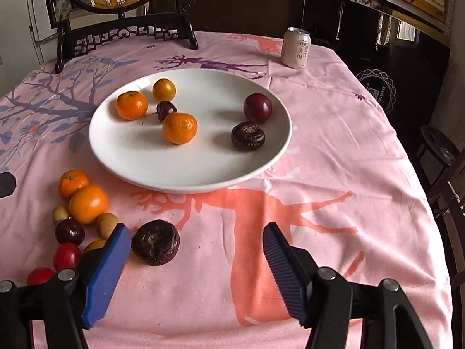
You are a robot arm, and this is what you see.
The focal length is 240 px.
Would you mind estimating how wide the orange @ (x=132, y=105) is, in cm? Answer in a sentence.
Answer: From the image, the width of the orange @ (x=132, y=105) is estimated at 4.5 centimeters.
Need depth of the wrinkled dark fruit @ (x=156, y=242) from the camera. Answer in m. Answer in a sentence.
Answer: Looking through the camera, the wrinkled dark fruit @ (x=156, y=242) is about 0.185 meters away.
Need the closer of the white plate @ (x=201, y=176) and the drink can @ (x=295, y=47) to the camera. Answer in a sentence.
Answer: Of the white plate @ (x=201, y=176) and the drink can @ (x=295, y=47), the camera is closer to the white plate.
